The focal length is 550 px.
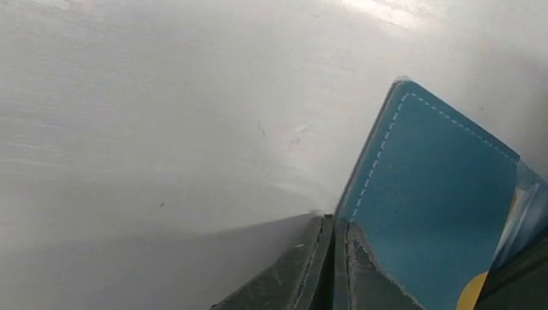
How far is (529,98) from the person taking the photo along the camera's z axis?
0.185 m

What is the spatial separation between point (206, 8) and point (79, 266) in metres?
0.061

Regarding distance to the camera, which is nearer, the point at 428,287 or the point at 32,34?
the point at 32,34

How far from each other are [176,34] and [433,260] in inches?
4.00

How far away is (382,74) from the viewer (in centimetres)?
15.1

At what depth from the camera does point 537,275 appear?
175 millimetres

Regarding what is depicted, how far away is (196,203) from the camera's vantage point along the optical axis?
0.432 feet

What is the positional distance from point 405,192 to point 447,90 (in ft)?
0.115

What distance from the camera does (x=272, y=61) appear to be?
0.440 ft

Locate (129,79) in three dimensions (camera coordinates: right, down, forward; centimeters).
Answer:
(-2.9, -1.6, 11.9)

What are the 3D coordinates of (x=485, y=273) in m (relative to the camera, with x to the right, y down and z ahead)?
(0.072, 0.040, 0.177)

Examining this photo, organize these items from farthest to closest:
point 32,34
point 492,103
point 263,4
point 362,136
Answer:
point 492,103 > point 362,136 > point 263,4 > point 32,34

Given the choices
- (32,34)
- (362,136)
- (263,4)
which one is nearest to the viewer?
(32,34)

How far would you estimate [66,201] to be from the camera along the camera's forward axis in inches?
4.65

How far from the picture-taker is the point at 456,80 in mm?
166

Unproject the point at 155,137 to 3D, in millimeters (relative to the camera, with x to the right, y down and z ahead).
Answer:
(-25, -4, 124)

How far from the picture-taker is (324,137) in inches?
5.74

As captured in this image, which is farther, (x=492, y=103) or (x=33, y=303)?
(x=492, y=103)

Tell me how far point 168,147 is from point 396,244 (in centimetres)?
7.4

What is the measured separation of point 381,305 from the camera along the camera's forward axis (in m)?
0.085

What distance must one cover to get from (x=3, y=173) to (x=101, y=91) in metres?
0.024

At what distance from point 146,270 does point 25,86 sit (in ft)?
0.152
